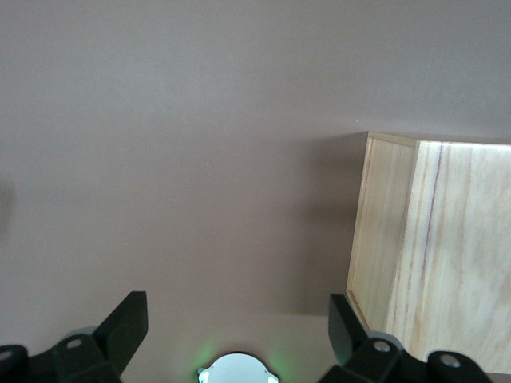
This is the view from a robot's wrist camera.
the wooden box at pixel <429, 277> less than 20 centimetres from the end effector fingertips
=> no
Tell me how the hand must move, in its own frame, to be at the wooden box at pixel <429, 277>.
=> right by 25.1 centimetres, down by 7.6 centimetres, forward by 26.1 centimetres
